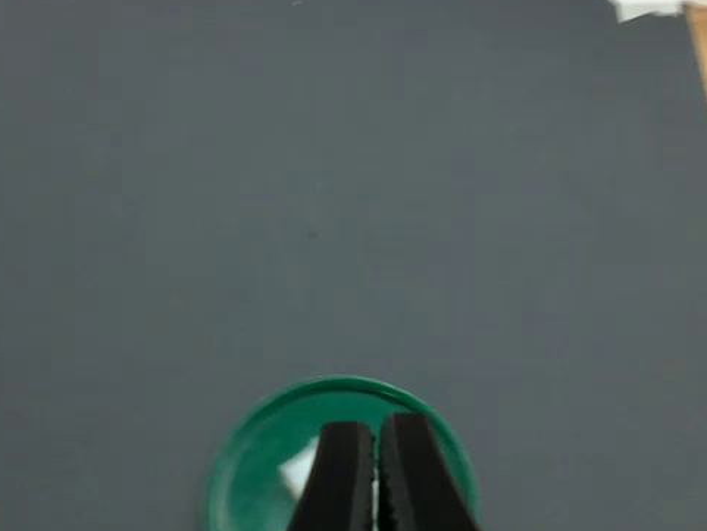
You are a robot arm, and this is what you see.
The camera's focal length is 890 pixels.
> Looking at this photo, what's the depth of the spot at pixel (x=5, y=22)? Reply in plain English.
44.8 centimeters.
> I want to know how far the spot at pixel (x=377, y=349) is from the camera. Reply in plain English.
Somewhere near 33.6 centimeters.
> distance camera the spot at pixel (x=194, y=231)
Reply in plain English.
The camera is 36.9 centimeters from the spot at pixel (x=194, y=231).
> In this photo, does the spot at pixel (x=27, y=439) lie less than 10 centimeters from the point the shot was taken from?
nope
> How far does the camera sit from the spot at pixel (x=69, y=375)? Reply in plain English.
Close to 33.0 centimeters.
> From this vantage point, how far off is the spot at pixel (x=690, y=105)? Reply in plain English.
40.9 centimeters.
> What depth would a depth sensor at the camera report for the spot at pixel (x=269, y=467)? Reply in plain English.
I'd estimate 30.5 centimeters.
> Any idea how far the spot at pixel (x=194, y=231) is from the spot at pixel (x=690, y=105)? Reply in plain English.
About 23.0 centimeters, straight-line.
